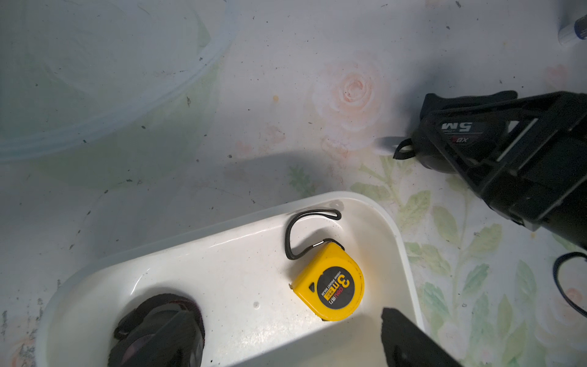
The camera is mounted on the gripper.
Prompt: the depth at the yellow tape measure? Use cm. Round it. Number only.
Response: 18

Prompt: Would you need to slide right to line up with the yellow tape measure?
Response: yes

